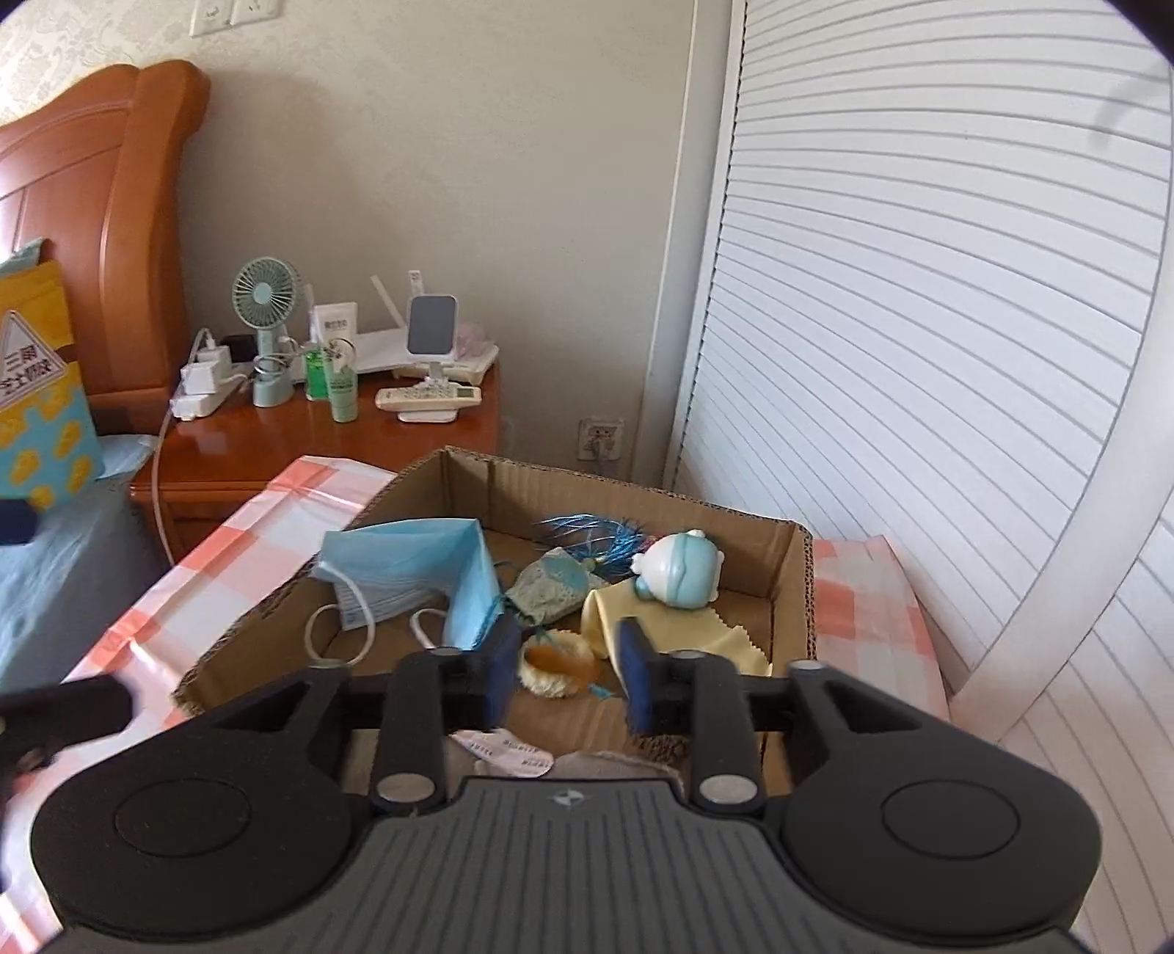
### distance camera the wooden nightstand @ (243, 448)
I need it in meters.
0.597 m

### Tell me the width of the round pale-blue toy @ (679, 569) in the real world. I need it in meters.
0.054 m

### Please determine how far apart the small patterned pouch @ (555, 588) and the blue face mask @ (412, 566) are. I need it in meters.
0.082 m

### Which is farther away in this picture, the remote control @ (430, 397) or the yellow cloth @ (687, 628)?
the remote control

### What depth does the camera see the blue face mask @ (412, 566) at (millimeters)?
290 mm

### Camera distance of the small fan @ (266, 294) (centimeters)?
63.3 cm

